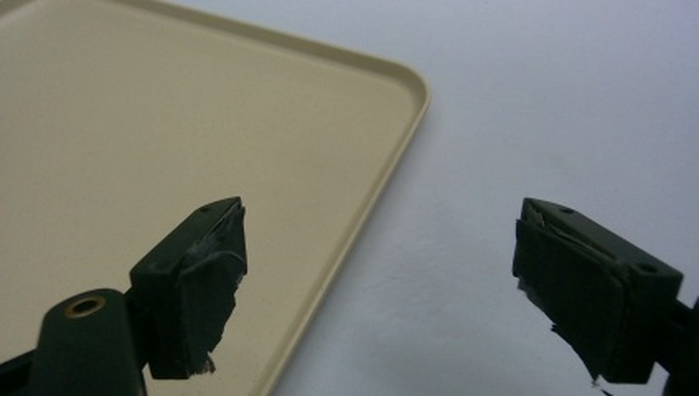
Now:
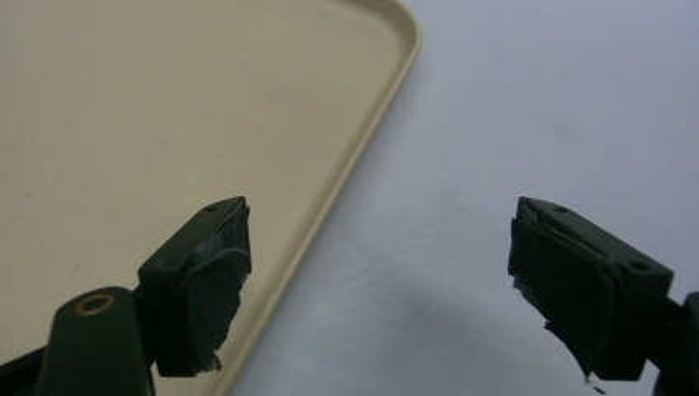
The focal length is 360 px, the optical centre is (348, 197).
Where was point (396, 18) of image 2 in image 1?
[410, 82]
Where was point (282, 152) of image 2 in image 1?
[322, 188]
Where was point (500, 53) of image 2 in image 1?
[499, 103]
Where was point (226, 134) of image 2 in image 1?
[278, 176]
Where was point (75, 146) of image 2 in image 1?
[166, 188]
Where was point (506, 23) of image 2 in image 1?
[503, 79]
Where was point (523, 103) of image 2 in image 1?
[520, 141]
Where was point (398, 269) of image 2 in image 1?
[418, 277]
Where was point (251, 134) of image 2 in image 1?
[297, 175]
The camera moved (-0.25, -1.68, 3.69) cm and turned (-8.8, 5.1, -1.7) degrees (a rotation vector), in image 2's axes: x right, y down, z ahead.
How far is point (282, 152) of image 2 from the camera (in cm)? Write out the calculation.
Match in image 1: (322, 188)
Lens distortion: small
Corrected for the turn = (322, 188) rotated by (8.8, -5.1, 1.7) degrees = (290, 130)
Disparity in y = 130 - 152 = -22 px
Pixels from centre = 130 - 197 = -67 px
Depth = (focal length · move down - pixels from centre · move ahead) / disparity = (360 · (-1.68) - (-67) · 3.69) / (-22) = (-604.8 - (-247.23)) / (-22) = -357.57 / (-22) = 16.3 cm
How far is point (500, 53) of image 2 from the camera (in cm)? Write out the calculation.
Match in image 1: (499, 103)
Lens distortion: small
Corrected for the turn = (499, 103) rotated by (8.8, -5.1, 1.7) degrees = (473, 50)
Disparity in x = 473 - 500 = -27 px
Pixels from centre = 473 - 348 = 125 px
Depth = (focal length · move right - pixels from centre · move ahead) / disparity = (360 · (-0.25) - 125 · 3.69) / (-27) = (-90 - 461.25) / (-27) = -551.25 / (-27) = 20.4 cm
